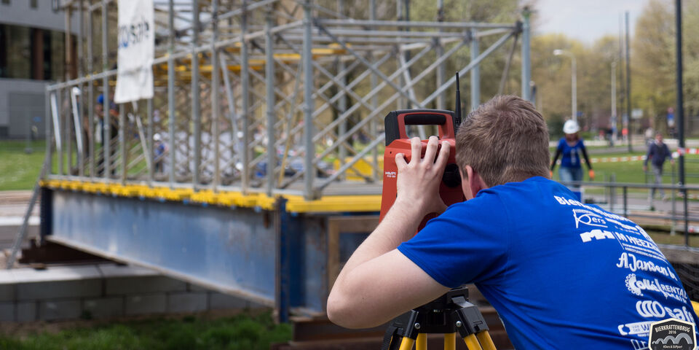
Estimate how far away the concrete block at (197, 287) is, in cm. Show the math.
Edges: (186, 286), (210, 290)
Real span ≈ 38.5 cm
Span in pixels = √((210 - 186)² + (290 - 286)²) = 24 px
Focal length ≈ 750 px
Depth = focal length · real span / span in pixels = 750 · 38.5 / 24 = 1203.1 cm
